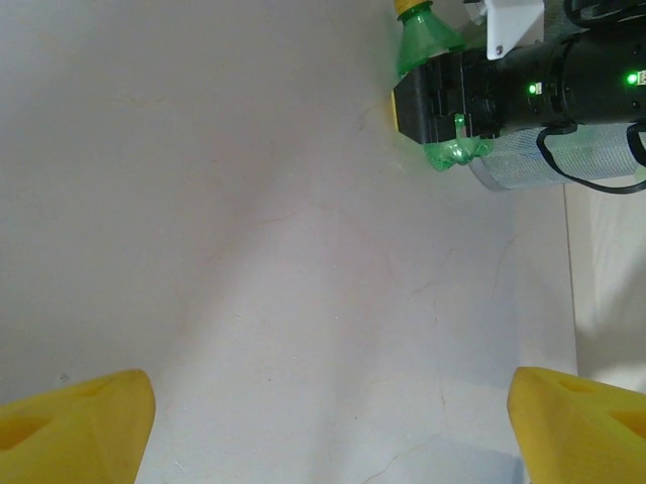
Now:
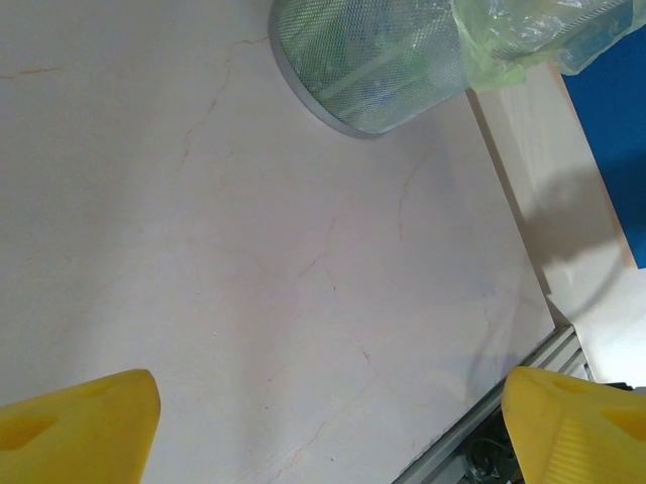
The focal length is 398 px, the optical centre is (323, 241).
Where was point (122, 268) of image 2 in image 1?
[283, 211]
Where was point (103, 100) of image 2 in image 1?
[314, 44]
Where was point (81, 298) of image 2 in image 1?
[242, 224]
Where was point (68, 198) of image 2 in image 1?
[262, 118]
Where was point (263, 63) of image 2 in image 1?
hidden
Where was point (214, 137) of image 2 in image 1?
[384, 125]
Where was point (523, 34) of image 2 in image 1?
out of view
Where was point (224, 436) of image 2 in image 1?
[315, 431]
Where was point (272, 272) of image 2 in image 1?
[394, 278]
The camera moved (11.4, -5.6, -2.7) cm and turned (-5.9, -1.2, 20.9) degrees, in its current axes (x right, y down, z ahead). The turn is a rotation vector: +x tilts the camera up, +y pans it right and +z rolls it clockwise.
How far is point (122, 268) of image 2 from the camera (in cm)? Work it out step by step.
Same point in image 1: (283, 211)
Lens distortion: small
Without the rotation = (283, 211) rotated by (5.9, 1.2, -20.9) degrees = (275, 185)
Disparity in x = 275 - 122 = 153 px
Pixels from centre = 275 - 323 = -48 px
Depth = (focal length × move right - pixels from centre × move ahead) / disparity = (398 × 11.4 - (-48) × (-2.7)) / 153 = (4537.2 - 129.6) / 153 = 4407.6 / 153 = 28.8 cm
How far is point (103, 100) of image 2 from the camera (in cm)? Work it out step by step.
Same point in image 1: (314, 44)
Lens distortion: small
Without the rotation = (314, 44) rotated by (5.9, 1.2, -20.9) degrees = (241, 7)
Disparity in x = 241 - 103 = 138 px
Pixels from centre = 241 - 323 = -82 px
Depth = (focal length × move right - pixels from centre × move ahead) / disparity = (398 × 11.4 - (-82) × (-2.7)) / 138 = (4537.2 - 221.4) / 138 = 4315.8 / 138 = 31.3 cm
